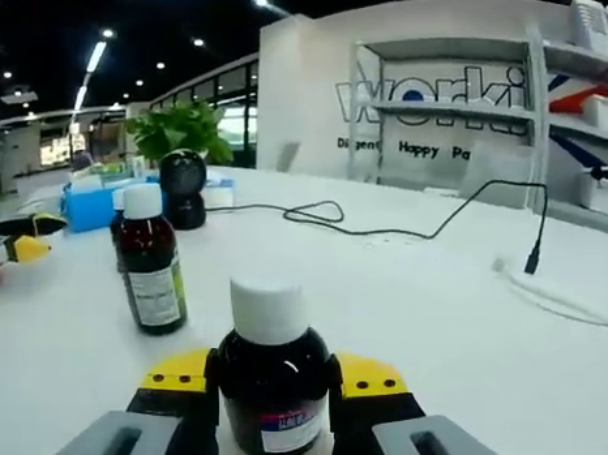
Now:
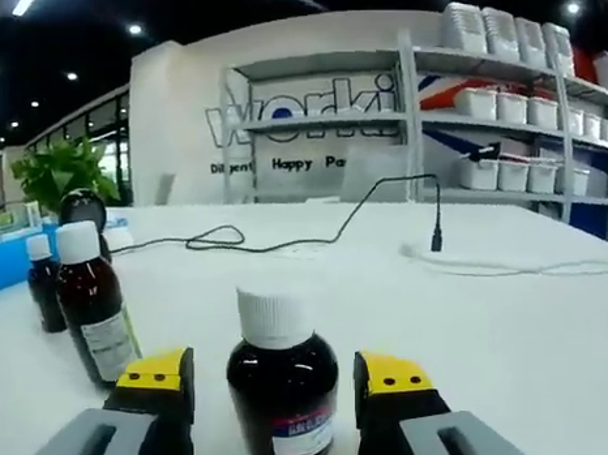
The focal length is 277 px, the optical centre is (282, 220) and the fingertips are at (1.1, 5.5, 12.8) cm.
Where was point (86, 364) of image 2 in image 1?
[132, 306]
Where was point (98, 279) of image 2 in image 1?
[155, 235]
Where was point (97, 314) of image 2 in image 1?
[148, 265]
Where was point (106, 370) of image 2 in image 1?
[146, 315]
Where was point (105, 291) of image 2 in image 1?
[159, 246]
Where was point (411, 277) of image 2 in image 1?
[490, 296]
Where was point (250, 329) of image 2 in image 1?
[241, 321]
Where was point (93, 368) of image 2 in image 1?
[135, 311]
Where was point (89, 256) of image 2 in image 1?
[149, 214]
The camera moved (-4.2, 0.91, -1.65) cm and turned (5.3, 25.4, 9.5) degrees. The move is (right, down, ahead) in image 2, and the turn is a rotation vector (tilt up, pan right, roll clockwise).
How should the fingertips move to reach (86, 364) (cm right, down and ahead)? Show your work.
Same point in image 1: (132, 306)
Lens distortion: too large to triangulate
Depth by eye: about 13.3 cm
Right of the camera: about -13.3 cm
Down from the camera: about 9.8 cm
Offset = (right, down, depth) - fingertips = (-13.3, 9.8, 13.3) - (1.1, 5.5, 12.8) = (-14.4, 4.3, 0.5) cm
Would the fingertips close on that exact spot? no
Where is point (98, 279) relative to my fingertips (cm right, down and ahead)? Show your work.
Same point in image 1: (155, 235)
Lens distortion: too large to triangulate
Depth by eye: about 13.9 cm
Right of the camera: about -11.3 cm
Down from the camera: about 3.6 cm
Offset = (right, down, depth) - fingertips = (-11.3, 3.6, 13.9) - (1.1, 5.5, 12.8) = (-12.4, -1.9, 1.1) cm
Would the fingertips close on that exact spot? no
